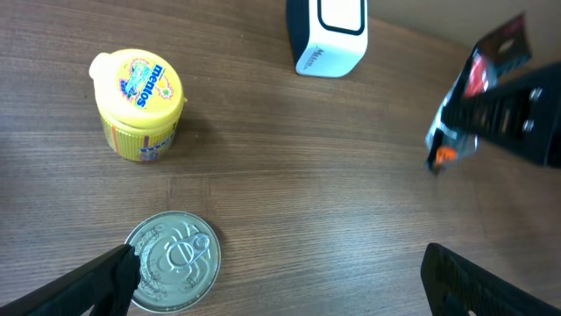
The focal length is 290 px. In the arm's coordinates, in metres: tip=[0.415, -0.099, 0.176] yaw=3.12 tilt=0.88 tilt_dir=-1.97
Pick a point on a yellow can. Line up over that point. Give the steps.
Yellow can: pixel (141, 99)
Going straight down, the gripper lands at: (198, 258)
Offset right in the picture ≈ -0.057 m
Offset up in the picture ≈ 0.094 m
Picture right, in the arm's axes = (cos(yaw), sin(yaw)) = (cos(3.12), sin(3.12)) = (-1.000, 0.022)
Picture up, in the arm's axes = (-sin(yaw), cos(yaw)) = (-0.022, -1.000)
Move = offset right × picture right + offset up × picture up = -0.057 × (-1.000, 0.022) + 0.094 × (-0.022, -1.000) = (0.055, -0.095) m
New position = tip + move = (0.415, -0.099) + (0.055, -0.095) = (0.470, -0.194) m
Length of the move = √(0.055² + (-0.095)²) = 0.110 m
Lined up before moving (within 0.02 m)? 0.110 ≥ 0.02, so no
